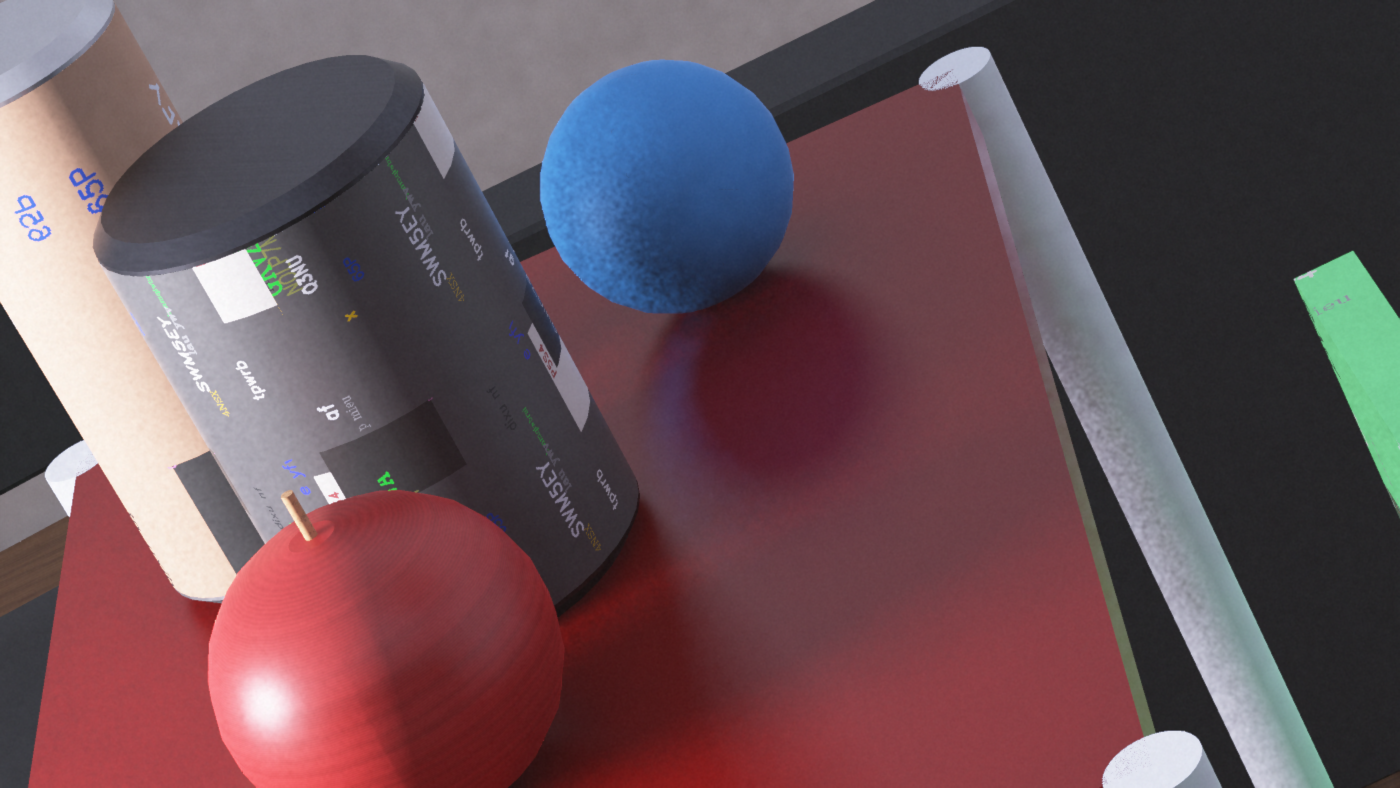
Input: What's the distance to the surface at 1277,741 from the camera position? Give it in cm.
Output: 109.8 centimeters
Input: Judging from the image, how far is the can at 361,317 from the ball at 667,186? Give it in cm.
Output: 11.5 centimeters
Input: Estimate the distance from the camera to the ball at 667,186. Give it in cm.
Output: 93.3 centimeters
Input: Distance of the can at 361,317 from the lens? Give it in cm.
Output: 83.8 centimeters
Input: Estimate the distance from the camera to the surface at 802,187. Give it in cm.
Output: 100.0 centimeters
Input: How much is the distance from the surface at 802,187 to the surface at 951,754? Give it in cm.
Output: 25.5 centimeters
